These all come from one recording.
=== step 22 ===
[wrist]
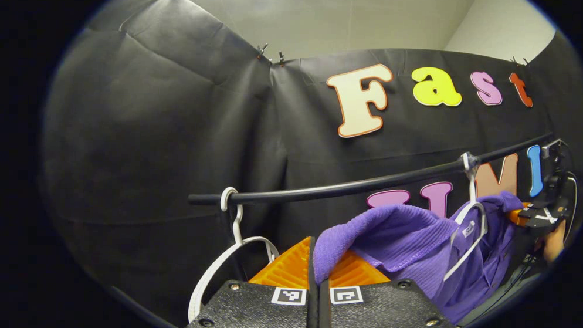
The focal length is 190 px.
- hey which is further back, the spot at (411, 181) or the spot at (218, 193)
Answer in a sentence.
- The spot at (218, 193) sits farther back.
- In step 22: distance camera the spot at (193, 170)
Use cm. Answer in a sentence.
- That's 34.3cm.
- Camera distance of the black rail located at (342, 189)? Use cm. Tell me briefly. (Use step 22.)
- About 20.5cm.
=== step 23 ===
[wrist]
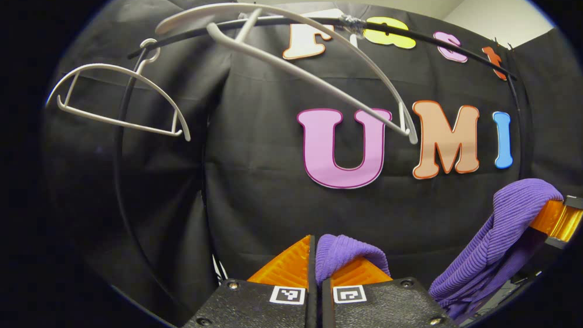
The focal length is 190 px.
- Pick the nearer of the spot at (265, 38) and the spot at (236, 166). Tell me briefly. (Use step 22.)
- Should be the spot at (236, 166).
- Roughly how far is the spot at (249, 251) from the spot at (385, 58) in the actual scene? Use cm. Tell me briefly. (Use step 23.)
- About 88.5cm, straight-line.
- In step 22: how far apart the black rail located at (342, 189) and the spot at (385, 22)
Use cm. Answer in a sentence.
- It's about 193.6cm.
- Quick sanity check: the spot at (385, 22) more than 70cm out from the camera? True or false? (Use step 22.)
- true
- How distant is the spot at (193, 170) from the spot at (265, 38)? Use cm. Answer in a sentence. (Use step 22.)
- I get 177.2cm.
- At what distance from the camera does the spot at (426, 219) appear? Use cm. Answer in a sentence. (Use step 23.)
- It's about 48.2cm away.
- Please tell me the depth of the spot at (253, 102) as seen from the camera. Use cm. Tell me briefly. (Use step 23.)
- Maybe 59.7cm.
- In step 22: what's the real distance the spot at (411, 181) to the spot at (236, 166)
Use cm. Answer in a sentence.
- It comes to 38.6cm.
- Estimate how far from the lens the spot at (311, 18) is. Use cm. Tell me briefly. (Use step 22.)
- Estimated at 117.8cm.
